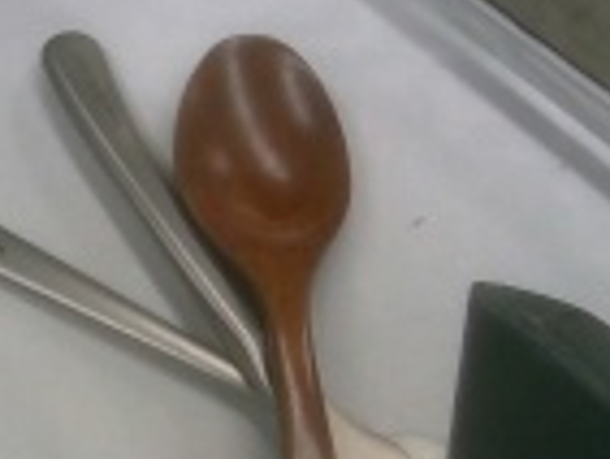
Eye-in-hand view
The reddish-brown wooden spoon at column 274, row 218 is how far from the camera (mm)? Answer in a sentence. Looking through the camera, the reddish-brown wooden spoon at column 274, row 218 is about 212 millimetres away.
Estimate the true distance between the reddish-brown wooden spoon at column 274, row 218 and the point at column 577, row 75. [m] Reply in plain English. Straight-line distance, the reddish-brown wooden spoon at column 274, row 218 to the point at column 577, row 75: 0.098 metres.
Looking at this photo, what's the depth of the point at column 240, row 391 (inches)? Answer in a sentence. Along the camera's viewing axis, the point at column 240, row 391 is 8.2 inches out.
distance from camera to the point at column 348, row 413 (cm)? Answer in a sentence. The point at column 348, row 413 has a depth from the camera of 20.8 centimetres.
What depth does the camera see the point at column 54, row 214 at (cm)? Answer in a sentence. The estimated depth of the point at column 54, row 214 from the camera is 22.8 centimetres.
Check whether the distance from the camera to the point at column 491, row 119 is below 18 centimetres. nope
